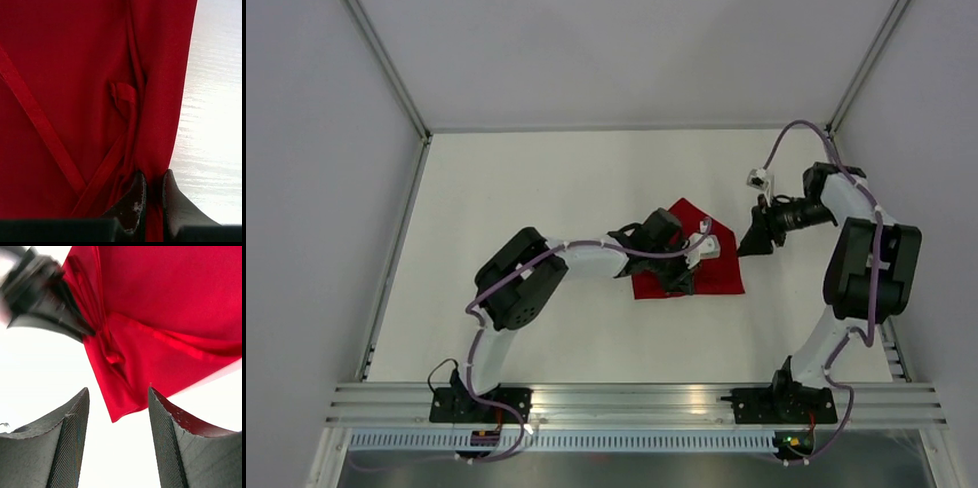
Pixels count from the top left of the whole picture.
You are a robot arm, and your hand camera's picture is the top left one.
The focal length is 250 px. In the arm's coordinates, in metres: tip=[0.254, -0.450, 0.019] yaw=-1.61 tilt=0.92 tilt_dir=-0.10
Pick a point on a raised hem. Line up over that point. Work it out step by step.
Raised hem: pixel (35, 113)
Going straight down, the gripper lands at: (153, 174)
Error right in the picture ~ -0.073 m
Error up in the picture ~ 0.038 m
Picture right, in the arm's axes = (cos(yaw), sin(yaw)) = (cos(-1.61), sin(-1.61)) = (-0.039, -0.999)
Picture up, in the arm's axes = (-sin(yaw), cos(yaw)) = (0.999, -0.039)
Move = error right * picture right + error up * picture up = -0.073 * (-0.039, -0.999) + 0.038 * (0.999, -0.039) = (0.041, 0.071) m
Goal = tip + move = (0.254, -0.450) + (0.041, 0.071) = (0.295, -0.379) m
Distance to move = sqrt(0.041**2 + 0.071**2) = 0.082 m
Lined up already (within 0.02 m)? 0.082 >= 0.02, so no
